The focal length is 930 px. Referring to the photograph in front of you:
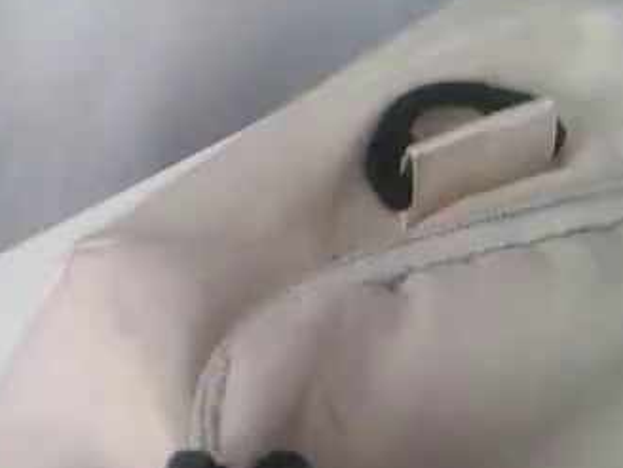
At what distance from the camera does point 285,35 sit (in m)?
0.573

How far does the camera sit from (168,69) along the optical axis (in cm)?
52.8

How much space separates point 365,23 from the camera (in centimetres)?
61.5

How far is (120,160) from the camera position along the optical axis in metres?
0.543

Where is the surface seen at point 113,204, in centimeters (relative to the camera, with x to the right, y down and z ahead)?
(-10.4, -1.6, 48.6)

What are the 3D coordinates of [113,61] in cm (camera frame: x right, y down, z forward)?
(-10.7, -9.3, 50.0)

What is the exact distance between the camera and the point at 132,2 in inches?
19.17

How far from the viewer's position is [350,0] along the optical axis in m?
0.593

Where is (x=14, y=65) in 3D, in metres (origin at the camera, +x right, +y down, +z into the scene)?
(-0.149, -0.085, 0.464)

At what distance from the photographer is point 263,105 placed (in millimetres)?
593

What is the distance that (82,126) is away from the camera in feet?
1.679

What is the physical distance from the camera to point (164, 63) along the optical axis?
1.718ft
